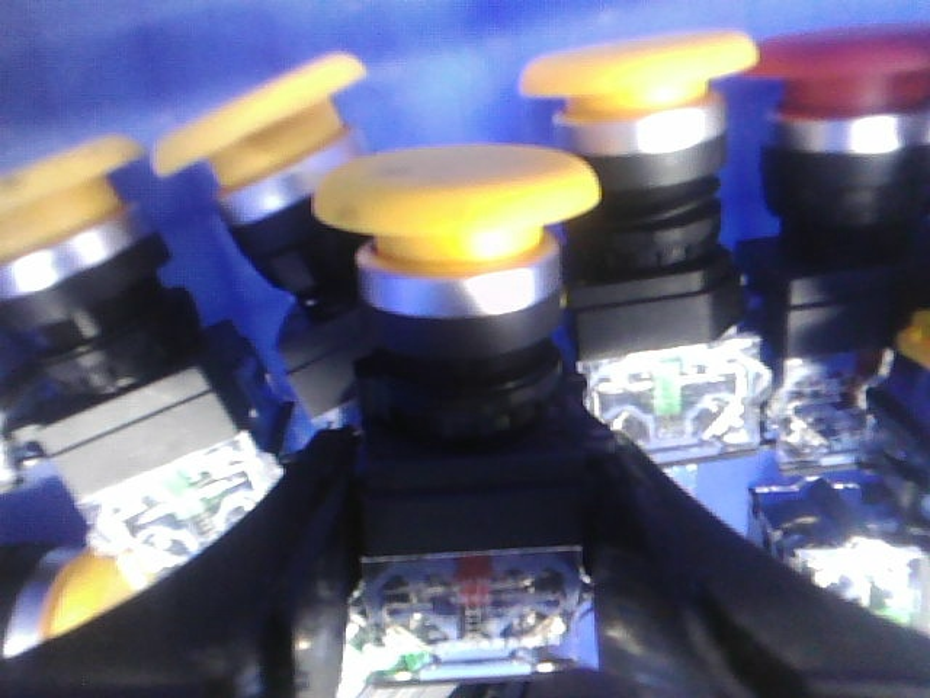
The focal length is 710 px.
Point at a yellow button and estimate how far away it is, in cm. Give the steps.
Position in the image: (282, 122)
Edges: (247, 94), (283, 166)
Apparent span = sqrt((283 - 247)**2 + (166 - 94)**2) = 80 px
Real span ~ 1.2 cm
Distance = focal length * real span / apparent span = 710 * 1.2 / 80 = 10.7 cm
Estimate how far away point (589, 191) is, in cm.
9.6
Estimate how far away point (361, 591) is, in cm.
10.8
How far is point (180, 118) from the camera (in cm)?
14.0
